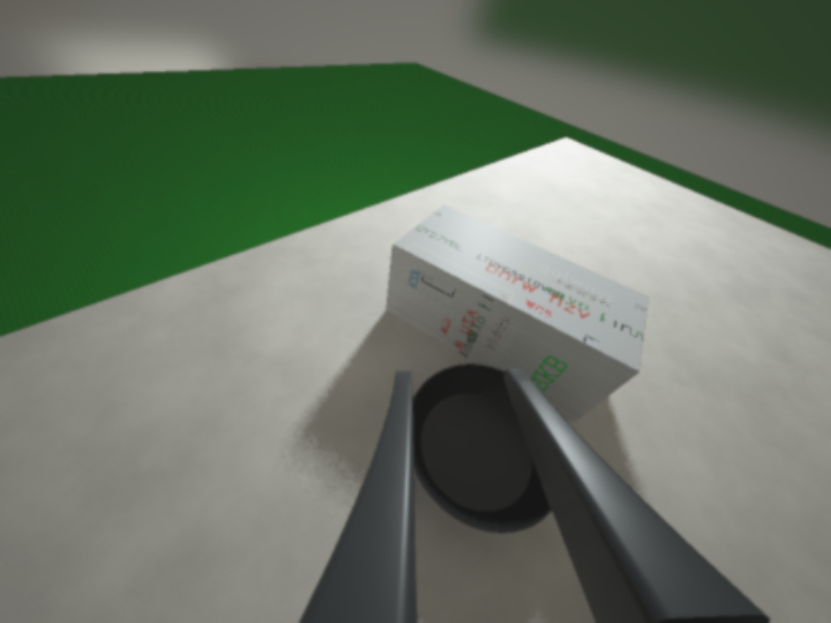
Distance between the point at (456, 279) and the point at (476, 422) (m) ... 0.109m
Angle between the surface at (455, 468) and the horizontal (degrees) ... 0 deg
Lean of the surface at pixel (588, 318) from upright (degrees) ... 90 deg
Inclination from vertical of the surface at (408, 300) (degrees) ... 0 deg
